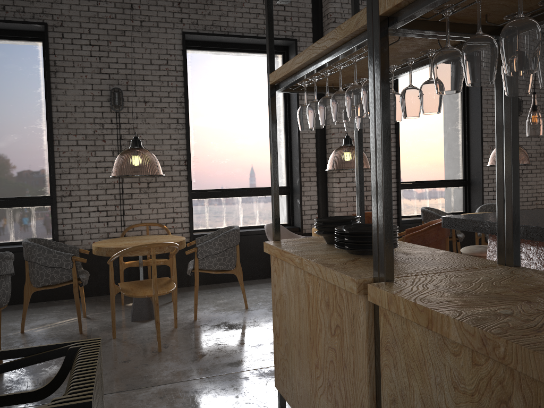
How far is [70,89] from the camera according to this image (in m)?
5.78

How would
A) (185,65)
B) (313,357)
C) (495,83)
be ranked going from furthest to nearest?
1. (185,65)
2. (313,357)
3. (495,83)

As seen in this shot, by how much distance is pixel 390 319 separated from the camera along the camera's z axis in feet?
5.21

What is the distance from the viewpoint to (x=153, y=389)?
3.21 meters

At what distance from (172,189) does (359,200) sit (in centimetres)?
371

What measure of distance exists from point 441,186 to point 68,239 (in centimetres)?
574

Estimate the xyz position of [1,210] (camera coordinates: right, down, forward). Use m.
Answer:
(-3.35, 0.20, 5.84)

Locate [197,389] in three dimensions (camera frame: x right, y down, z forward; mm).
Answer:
(-506, 1324, 3194)

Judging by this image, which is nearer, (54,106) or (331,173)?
(54,106)

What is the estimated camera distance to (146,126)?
6.07m

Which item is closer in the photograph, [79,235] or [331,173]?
[79,235]

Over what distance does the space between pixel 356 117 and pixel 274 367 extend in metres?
1.59

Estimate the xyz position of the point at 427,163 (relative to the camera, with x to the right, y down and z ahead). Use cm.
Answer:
(257, -50, 778)

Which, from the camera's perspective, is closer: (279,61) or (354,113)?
(354,113)

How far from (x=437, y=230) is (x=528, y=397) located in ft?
13.3

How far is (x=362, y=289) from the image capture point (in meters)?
1.73

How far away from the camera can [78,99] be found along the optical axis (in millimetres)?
5805

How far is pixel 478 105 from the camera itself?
303 inches

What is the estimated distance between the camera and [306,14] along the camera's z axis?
6.73 metres

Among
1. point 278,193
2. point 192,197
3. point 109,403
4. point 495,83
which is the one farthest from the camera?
point 192,197

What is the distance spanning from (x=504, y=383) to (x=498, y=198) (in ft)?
3.18

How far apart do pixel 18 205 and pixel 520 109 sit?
25.3ft

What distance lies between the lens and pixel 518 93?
1578 millimetres
